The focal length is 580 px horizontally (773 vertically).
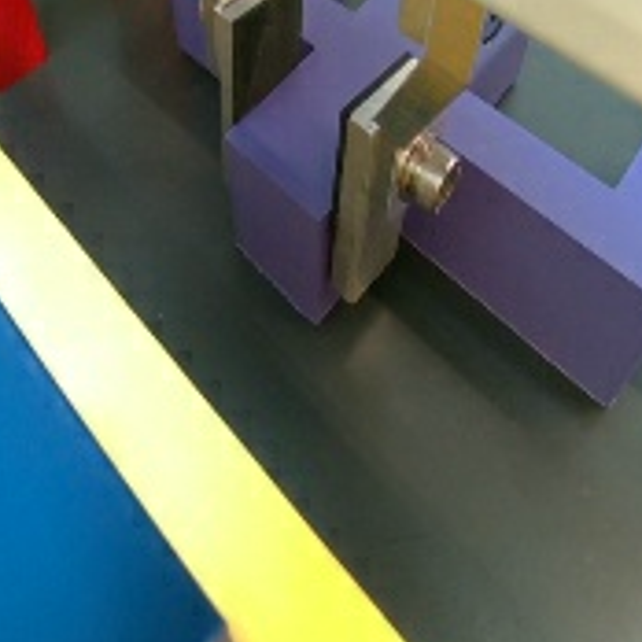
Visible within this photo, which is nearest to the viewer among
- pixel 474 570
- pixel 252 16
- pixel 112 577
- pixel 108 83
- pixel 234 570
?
pixel 112 577

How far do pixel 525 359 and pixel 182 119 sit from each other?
0.116m

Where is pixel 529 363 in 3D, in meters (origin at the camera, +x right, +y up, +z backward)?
(0.051, -0.008, -0.147)

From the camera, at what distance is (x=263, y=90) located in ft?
0.526

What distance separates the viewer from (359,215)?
132mm

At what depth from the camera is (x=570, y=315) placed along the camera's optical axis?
153 millimetres

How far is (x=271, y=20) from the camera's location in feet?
0.495

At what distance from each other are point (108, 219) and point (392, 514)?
0.330 ft

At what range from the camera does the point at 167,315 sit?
0.149 metres

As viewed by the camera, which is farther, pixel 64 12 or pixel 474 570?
pixel 64 12

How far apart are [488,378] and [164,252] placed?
0.089 metres

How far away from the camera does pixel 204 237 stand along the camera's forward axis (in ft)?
0.529

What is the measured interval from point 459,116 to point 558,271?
40 millimetres

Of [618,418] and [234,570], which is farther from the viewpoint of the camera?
[618,418]

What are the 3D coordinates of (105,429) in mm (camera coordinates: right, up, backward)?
(-29, -11, -75)

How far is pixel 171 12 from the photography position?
20.8 cm

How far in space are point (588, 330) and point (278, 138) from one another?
8.7cm

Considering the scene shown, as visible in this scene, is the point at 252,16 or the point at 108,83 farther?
the point at 108,83

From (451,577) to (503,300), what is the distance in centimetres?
5.6

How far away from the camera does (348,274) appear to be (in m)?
0.145

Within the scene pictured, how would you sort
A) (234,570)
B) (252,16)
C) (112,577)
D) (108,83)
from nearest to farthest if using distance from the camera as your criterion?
1. (112,577)
2. (234,570)
3. (252,16)
4. (108,83)

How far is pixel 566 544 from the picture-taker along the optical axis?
0.127 metres

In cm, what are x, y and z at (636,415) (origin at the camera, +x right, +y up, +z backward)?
(7.4, -1.7, -14.2)
